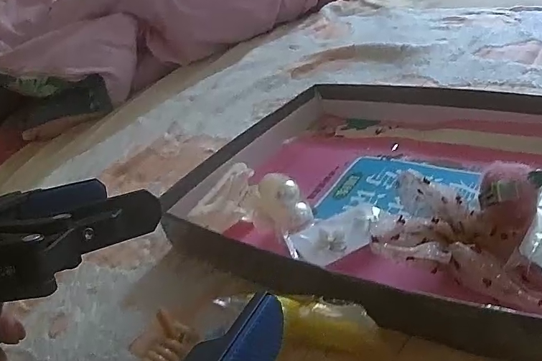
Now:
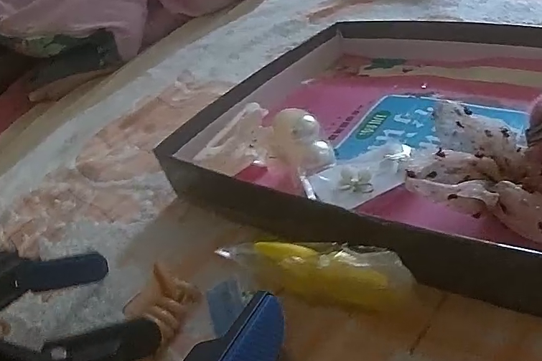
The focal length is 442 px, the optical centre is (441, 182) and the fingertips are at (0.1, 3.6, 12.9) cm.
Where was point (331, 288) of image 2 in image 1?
[311, 332]
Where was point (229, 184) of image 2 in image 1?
[219, 240]
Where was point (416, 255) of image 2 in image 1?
[380, 307]
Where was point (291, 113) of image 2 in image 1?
[274, 178]
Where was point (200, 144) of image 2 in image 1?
[193, 201]
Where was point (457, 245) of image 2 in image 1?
[415, 299]
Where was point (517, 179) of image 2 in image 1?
[469, 239]
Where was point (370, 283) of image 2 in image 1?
[343, 330]
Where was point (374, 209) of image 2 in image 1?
[345, 267]
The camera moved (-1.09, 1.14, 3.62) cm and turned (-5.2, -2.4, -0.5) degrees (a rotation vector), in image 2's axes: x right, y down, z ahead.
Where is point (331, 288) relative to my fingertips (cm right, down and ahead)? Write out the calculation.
Same point in image 1: (311, 332)
Lens distortion: too large to triangulate
Depth ≈ 16.3 cm
Right of the camera ≈ -4.2 cm
Down from the camera ≈ 4.1 cm
From the fingertips = (right, down, depth) - fingertips = (-4.2, 4.1, 16.3) - (0.1, 3.6, 12.9) = (-4.3, 0.5, 3.4) cm
Between the fingers? no
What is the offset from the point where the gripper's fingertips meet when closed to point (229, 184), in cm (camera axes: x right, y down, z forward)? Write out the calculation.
Same point in image 1: (219, 240)
Lens distortion: too large to triangulate
Depth ≈ 21.7 cm
Right of the camera ≈ -11.4 cm
Down from the camera ≈ 0.1 cm
From the fingertips = (right, down, depth) - fingertips = (-11.4, 0.1, 21.7) - (0.1, 3.6, 12.9) = (-11.5, -3.5, 8.8) cm
Between the fingers? no
